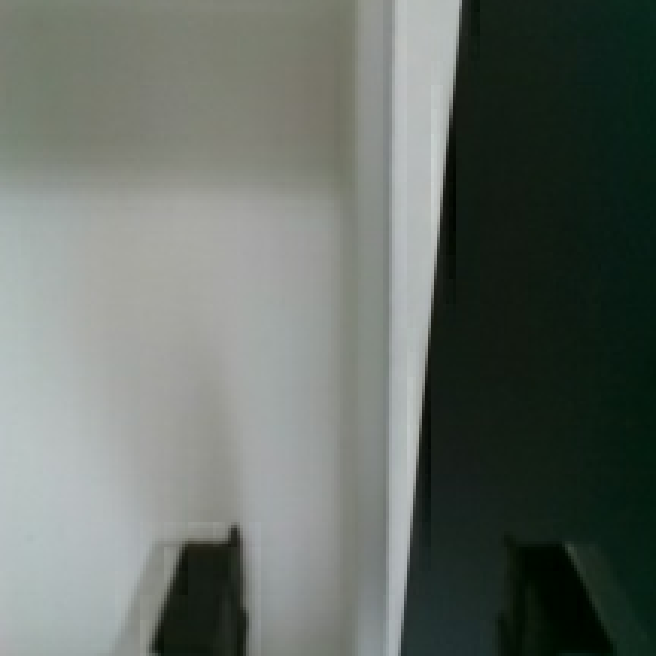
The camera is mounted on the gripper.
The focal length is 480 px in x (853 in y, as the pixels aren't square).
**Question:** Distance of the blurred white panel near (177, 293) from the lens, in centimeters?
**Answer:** 17.5

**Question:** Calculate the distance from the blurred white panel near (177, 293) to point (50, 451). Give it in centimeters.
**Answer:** 5.8

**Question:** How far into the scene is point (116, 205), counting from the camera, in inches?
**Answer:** 6.7

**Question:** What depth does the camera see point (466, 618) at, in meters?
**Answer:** 0.192

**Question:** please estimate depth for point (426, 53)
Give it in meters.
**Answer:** 0.143

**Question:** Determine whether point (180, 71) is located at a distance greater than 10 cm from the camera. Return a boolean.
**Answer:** true

